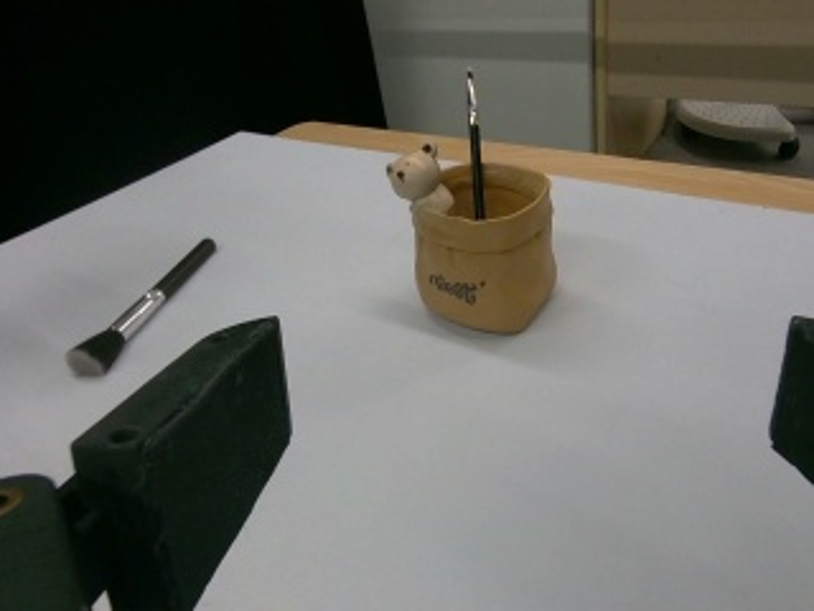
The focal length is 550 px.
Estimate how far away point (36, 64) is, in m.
1.047
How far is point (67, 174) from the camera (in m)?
1.133
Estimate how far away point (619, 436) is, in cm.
25.5
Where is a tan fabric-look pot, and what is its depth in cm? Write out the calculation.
Location: (487, 260)
Edges: (417, 251), (549, 246)
Span in the image = sqrt((549 - 417)^2 + (251 - 246)^2) = 132 px
Physical span ≈ 7.4 cm
Distance from the camera = focal length * physical span / span in the image = 550 * 7.4 / 132 = 30.8 cm
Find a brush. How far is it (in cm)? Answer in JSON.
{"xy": [92, 357], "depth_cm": 33.5}
